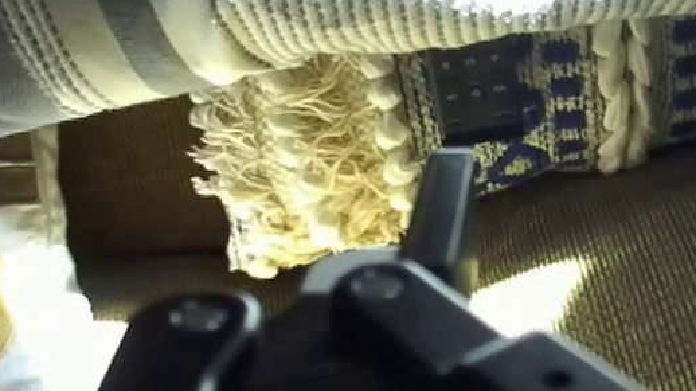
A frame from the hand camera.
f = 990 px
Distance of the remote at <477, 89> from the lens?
around 0.512m
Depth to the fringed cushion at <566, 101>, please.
around 0.530m
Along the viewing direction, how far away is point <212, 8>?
around 0.415m
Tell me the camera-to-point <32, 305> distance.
around 0.523m
